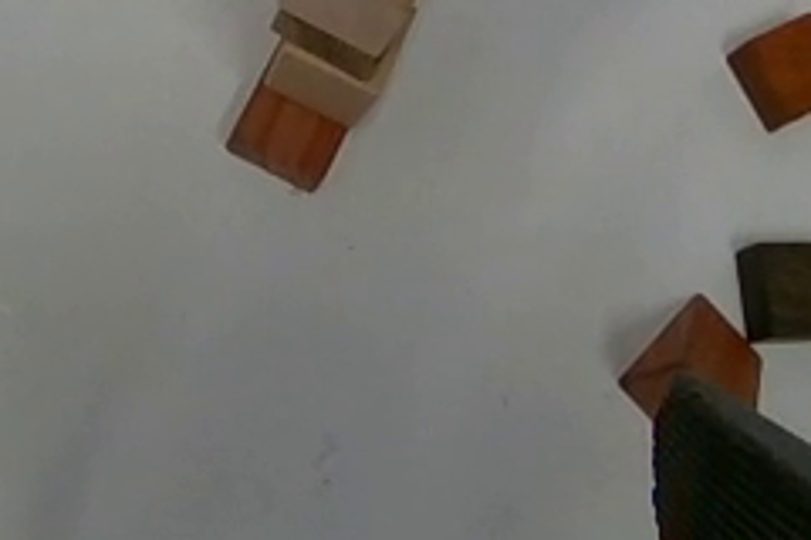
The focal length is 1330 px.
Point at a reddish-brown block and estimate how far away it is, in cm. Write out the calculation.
Position in the image: (278, 136)
Opposite edges: (241, 117), (332, 162)
Size in the image = √((332 - 241)² + (162 - 117)²) = 102 px
True size ≈ 2.9 cm
Depth = focal length × true size / size in the image = 1330 × 2.9 / 102 = 37.8 cm
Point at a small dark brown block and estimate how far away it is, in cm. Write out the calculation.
Position in the image: (799, 298)
Opposite edges: (795, 244), (795, 339)
Size in the image = 339 - 244 = 95 px
True size ≈ 2.9 cm
Depth = focal length × true size / size in the image = 1330 × 2.9 / 95 = 40.6 cm
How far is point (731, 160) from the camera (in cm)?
42.9
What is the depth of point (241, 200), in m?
0.39
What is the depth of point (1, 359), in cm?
36.4
